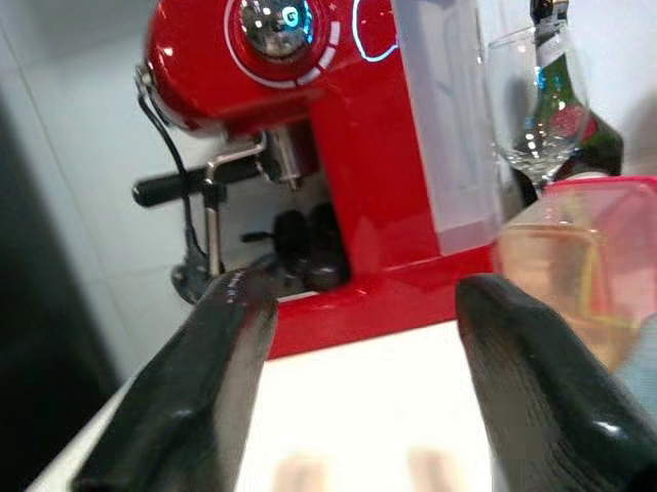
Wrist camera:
<question>the depth at the point at x=240, y=349? [millimetres] Just the number.</question>
<answer>70</answer>
<question>Find the real distance, not the image one, between the point at x=379, y=403 and the point at x=608, y=160. [millimetres] Just the number.</question>
<answer>330</answer>
<question>Checking: how far is the point at x=180, y=166 from my camera right now? [millimetres] Just the number.</question>
<answer>386</answer>
<question>What is the distance between the camera and the point at x=441, y=163? [millimetres] Just the number.</question>
<answer>293</answer>
<question>which one closer to camera, the point at x=490, y=320 or the point at x=379, y=403?</question>
<answer>point at x=490, y=320</answer>
<question>Which is closer to where the photo was taken from, the point at x=99, y=283 or the point at x=608, y=160?</question>
<answer>point at x=608, y=160</answer>
<question>Estimate, in the real 3D scene, the distance from the point at x=240, y=349 to the point at x=490, y=320. [millimetres] Just the number.</question>
<answer>48</answer>
